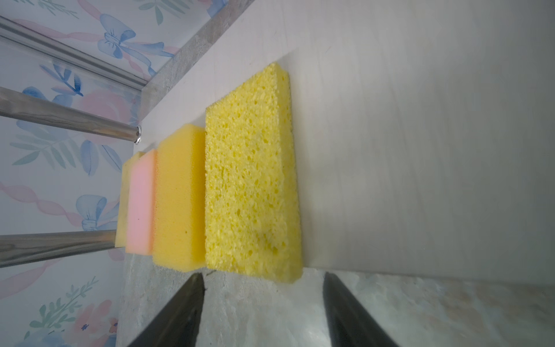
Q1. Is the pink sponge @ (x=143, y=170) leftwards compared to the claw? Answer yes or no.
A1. yes

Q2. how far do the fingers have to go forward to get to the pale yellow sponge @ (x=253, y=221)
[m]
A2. 0.033

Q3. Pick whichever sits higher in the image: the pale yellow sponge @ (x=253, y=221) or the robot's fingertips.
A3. the pale yellow sponge @ (x=253, y=221)

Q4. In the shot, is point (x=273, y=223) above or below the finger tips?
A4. above

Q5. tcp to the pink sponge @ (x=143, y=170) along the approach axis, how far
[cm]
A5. 13.2

